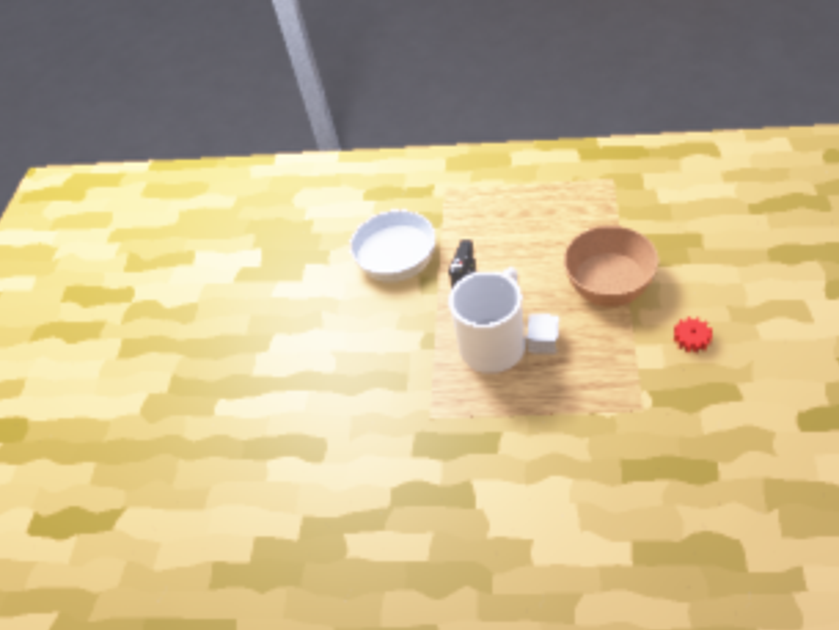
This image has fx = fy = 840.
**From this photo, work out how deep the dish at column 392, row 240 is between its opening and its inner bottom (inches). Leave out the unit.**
1.0

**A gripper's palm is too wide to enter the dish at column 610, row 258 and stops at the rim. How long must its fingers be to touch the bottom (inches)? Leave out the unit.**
1.6

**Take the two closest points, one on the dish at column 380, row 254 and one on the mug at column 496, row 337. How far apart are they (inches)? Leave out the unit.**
4.7

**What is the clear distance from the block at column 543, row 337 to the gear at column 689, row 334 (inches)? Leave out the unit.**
5.7

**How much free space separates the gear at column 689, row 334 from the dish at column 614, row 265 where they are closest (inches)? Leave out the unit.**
2.4

